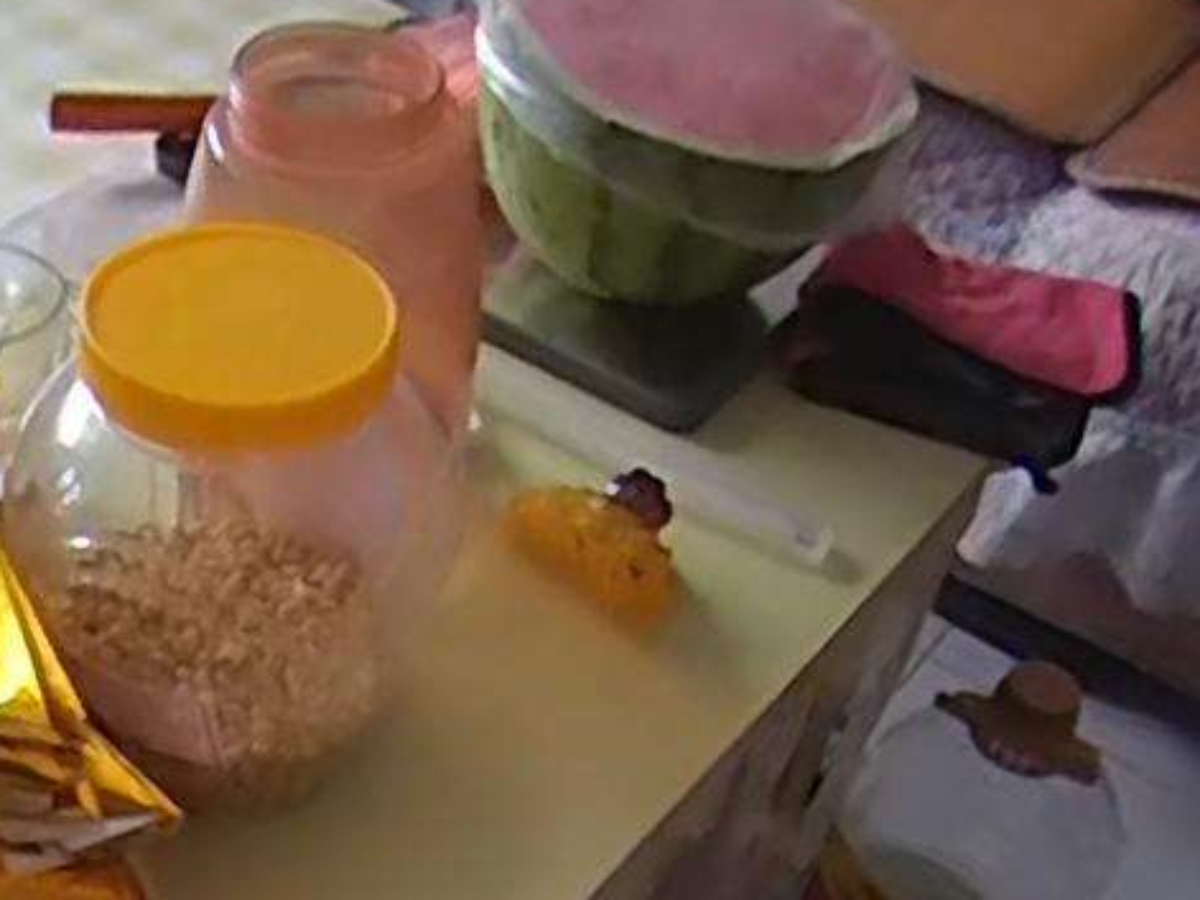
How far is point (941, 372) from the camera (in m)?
0.794
